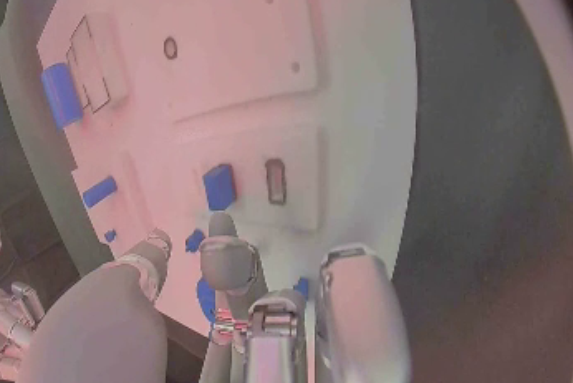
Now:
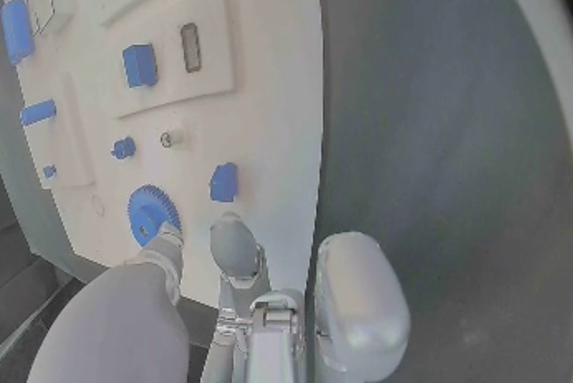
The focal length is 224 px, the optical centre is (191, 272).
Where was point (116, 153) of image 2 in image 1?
[189, 247]
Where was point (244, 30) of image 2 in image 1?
[331, 172]
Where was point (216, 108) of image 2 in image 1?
[295, 233]
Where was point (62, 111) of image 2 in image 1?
[123, 188]
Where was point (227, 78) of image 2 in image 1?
[312, 219]
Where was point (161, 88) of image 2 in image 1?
[240, 206]
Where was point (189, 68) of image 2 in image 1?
[272, 199]
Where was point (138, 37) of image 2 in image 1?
[215, 152]
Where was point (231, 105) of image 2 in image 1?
[310, 234]
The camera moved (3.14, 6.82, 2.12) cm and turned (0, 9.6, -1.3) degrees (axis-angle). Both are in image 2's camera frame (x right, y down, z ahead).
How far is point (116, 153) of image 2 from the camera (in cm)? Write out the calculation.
In image 1: (189, 247)
Lens distortion: too large to triangulate
Depth by eye ≈ 18.7 cm
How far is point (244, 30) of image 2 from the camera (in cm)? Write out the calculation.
In image 1: (331, 172)
Lens distortion: too large to triangulate
Depth by eye ≈ 10.0 cm
